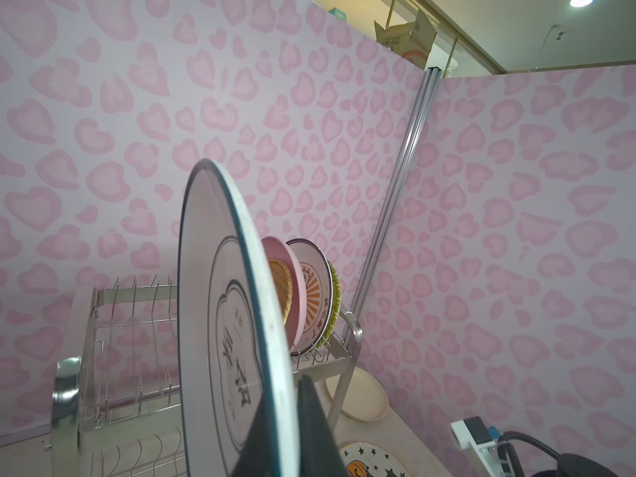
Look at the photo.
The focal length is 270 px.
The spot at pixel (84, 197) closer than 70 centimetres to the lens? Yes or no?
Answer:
yes
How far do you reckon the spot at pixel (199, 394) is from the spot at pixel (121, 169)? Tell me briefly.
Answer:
approx 47.7 centimetres
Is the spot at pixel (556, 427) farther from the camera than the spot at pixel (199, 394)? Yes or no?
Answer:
yes
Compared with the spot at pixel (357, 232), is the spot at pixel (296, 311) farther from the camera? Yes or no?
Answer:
no
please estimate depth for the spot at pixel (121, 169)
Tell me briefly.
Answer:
Approximately 47.5 centimetres.
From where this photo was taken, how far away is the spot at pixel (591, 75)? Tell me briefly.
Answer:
It's about 62.3 centimetres away.
